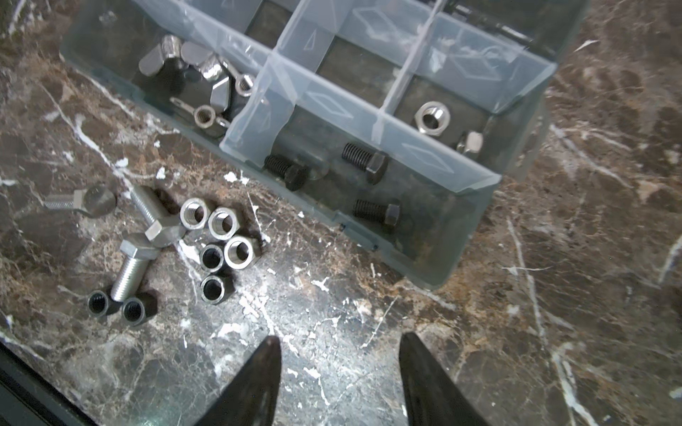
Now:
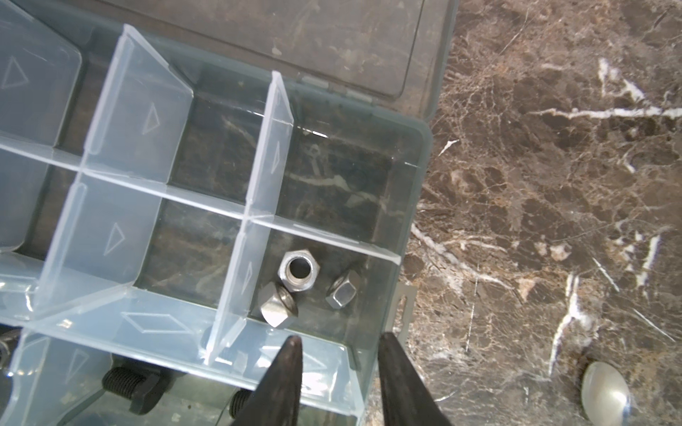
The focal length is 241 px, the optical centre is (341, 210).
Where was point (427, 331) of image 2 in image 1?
[532, 203]
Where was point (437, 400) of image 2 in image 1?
[531, 269]
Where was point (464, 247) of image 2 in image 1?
[585, 137]
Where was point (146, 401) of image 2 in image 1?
[296, 177]
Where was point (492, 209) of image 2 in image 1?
[623, 109]
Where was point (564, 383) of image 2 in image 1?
[675, 297]
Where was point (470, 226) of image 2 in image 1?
[595, 120]
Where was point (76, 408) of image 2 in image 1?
[251, 163]
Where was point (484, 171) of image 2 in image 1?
[620, 73]
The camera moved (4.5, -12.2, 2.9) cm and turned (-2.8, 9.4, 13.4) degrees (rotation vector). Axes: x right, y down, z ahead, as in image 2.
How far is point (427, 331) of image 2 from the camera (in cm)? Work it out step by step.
Match in image 1: (532, 203)
Lens distortion: small, but non-square pixels can throw off triangulation
Depth ≈ 16.8 cm
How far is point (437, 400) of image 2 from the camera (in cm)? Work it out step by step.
Match in image 1: (531, 269)
Lens distortion: small, but non-square pixels can throw off triangulation
Depth ≈ 16.6 cm
